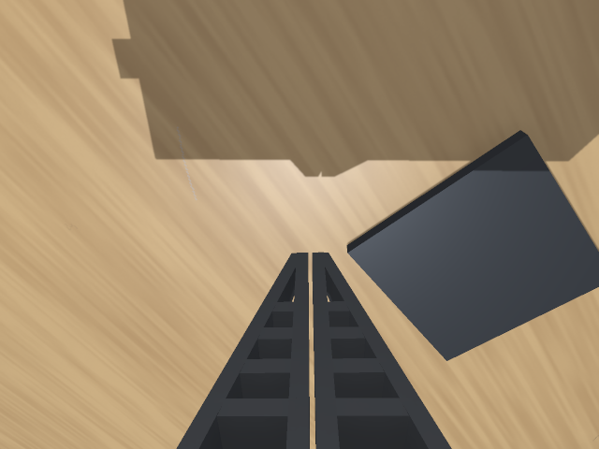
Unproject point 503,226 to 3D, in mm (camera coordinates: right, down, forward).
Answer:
(78, 1, 155)

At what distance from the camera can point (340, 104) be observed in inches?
5.59

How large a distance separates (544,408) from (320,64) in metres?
0.20

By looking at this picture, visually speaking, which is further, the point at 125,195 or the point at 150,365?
the point at 150,365

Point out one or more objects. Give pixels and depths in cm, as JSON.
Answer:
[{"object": "tile", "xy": [482, 251], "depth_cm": 16.0}]

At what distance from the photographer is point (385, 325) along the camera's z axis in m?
0.19

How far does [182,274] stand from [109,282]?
0.04 m

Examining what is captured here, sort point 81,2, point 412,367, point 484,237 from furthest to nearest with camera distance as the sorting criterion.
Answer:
1. point 412,367
2. point 484,237
3. point 81,2

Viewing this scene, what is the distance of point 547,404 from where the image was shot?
208mm

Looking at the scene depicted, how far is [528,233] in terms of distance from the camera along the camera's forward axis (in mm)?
155

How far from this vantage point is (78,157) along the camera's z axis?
6.18 inches

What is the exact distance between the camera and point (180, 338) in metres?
0.20

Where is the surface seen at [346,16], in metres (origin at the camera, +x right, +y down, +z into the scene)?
(0.015, -0.066, 0.129)

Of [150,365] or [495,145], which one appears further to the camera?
[150,365]

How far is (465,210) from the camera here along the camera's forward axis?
0.500 ft

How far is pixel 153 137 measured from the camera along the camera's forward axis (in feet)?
0.50

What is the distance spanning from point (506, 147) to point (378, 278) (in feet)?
0.23

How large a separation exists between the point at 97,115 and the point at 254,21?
6.7 cm
